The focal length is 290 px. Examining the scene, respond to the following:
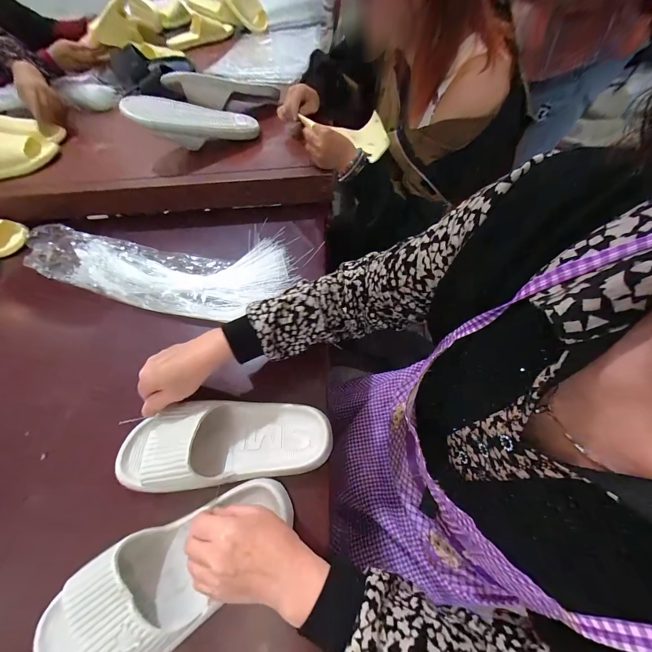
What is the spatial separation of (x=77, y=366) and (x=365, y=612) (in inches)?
21.94

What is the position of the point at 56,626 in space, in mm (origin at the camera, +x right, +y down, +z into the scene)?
(-272, 304, 290)

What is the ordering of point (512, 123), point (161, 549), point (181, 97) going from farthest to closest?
point (181, 97)
point (512, 123)
point (161, 549)

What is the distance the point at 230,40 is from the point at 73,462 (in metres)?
1.356

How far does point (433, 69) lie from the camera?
2.092ft

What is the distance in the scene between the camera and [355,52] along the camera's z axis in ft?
2.100

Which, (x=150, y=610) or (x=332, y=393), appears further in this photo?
(x=332, y=393)

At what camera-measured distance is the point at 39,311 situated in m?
0.546

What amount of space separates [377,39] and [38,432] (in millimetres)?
1019

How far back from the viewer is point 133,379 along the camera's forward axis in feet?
1.611

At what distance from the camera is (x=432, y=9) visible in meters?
0.476

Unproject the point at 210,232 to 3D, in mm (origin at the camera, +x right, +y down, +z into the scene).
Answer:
(-272, -220, 676)

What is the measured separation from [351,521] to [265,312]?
43.1cm

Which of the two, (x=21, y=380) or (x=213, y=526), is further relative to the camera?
(x=21, y=380)

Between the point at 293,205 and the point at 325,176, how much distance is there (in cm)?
9.4

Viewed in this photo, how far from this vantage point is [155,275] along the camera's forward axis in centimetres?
54.5

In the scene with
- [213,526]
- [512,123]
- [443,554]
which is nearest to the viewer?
[213,526]

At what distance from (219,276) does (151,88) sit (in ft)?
2.353

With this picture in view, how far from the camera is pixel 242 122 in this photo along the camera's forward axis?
65.2 centimetres

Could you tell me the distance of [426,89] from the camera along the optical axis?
689 millimetres

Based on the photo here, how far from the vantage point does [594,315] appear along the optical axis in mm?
147

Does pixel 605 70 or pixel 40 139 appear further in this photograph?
pixel 605 70

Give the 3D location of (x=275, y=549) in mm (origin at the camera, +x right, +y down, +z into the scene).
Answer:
(-49, 217, 279)
